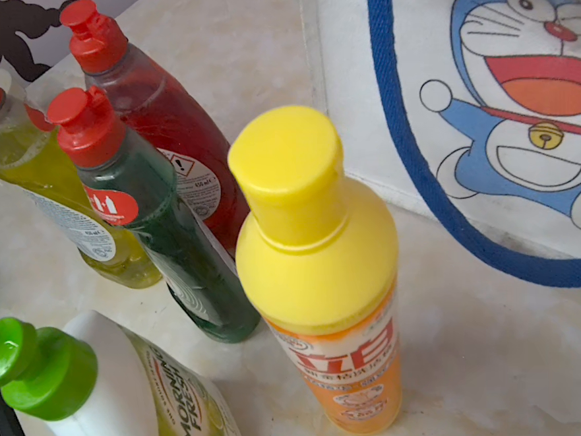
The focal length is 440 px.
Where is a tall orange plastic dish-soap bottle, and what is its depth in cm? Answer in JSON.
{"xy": [316, 254], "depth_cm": 12.6}
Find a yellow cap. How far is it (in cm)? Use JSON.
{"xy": [285, 153], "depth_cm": 11.1}
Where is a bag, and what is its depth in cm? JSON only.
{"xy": [566, 98], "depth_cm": 25.0}
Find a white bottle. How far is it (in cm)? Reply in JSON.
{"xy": [140, 419], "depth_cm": 18.8}
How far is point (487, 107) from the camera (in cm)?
28.4
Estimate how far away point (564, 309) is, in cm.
30.7
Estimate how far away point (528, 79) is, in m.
0.255
